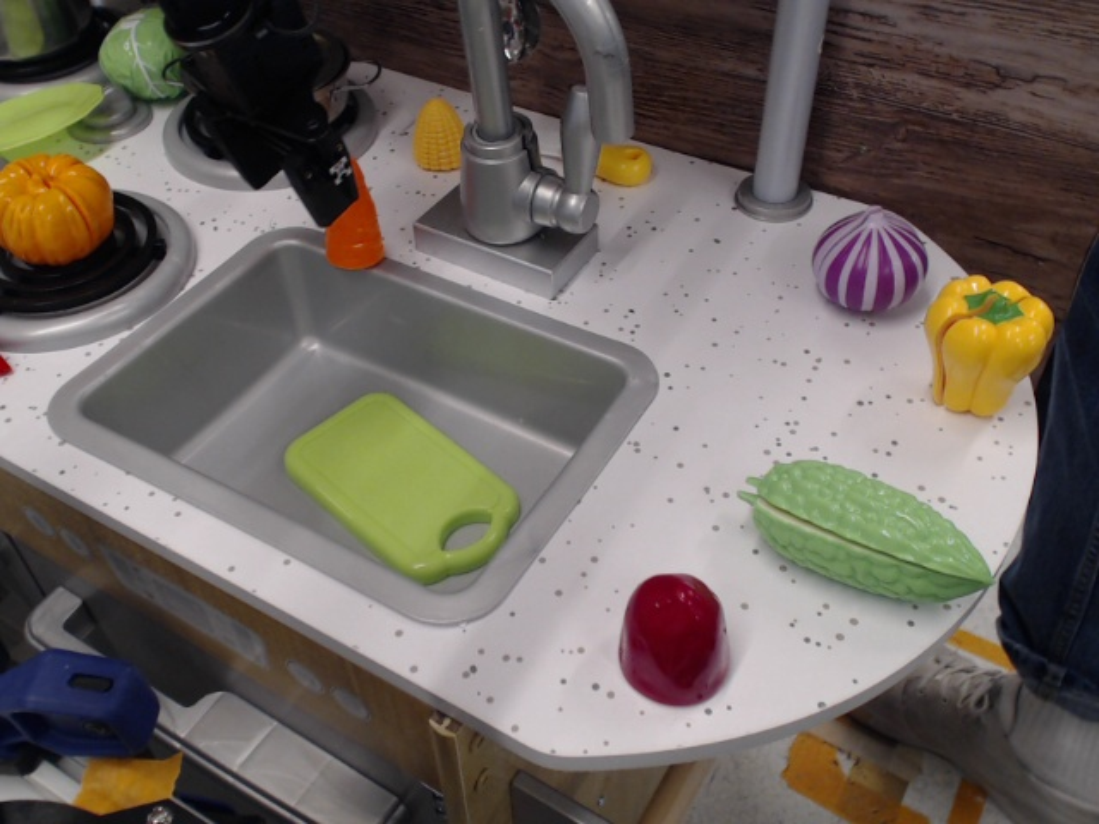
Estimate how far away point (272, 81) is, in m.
0.472
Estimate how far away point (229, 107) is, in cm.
48.1
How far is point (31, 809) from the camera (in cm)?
26.3
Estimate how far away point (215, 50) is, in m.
0.443
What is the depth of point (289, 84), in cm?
48.0
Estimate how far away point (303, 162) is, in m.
0.475
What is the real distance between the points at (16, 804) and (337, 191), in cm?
32.4
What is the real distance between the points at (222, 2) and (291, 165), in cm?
7.5
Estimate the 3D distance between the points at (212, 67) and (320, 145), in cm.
5.6
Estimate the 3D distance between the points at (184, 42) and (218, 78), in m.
0.028
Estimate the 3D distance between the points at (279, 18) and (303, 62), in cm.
2.6
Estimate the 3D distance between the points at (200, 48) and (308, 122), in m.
0.053
